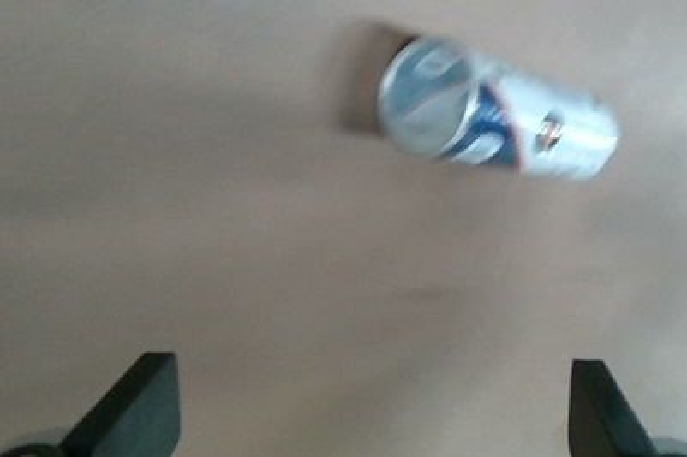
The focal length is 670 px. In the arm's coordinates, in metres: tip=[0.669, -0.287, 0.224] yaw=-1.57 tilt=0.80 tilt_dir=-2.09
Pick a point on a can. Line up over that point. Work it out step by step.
Can: at (497, 112)
Spot straight below the gripper: (81, 127)
Gap right in the image ~ 0.228 m
Gap up in the image ~ -0.041 m, after correcting for the viewing angle (in raw pixels, the point is above the landing spot)
Image right, in the arm's axes = (cos(yaw), sin(yaw)) = (cos(-1.57), sin(-1.57)) = (0.001, -1.000)
Image up, in the arm's axes = (-sin(yaw), cos(yaw)) = (1.000, 0.001)
Move = gap right * image right + gap up * image up = 0.228 * (0.001, -1.000) + (-0.041) * (1.000, 0.001) = (-0.041, -0.228) m
Goal = tip + move = (0.669, -0.287) + (-0.041, -0.228) = (0.628, -0.515) m
Length of the move = sqrt((-0.041)**2 + (-0.228)**2) = 0.232 m
Lined up to begin with (within 0.02 m)? 0.232 >= 0.02, so no
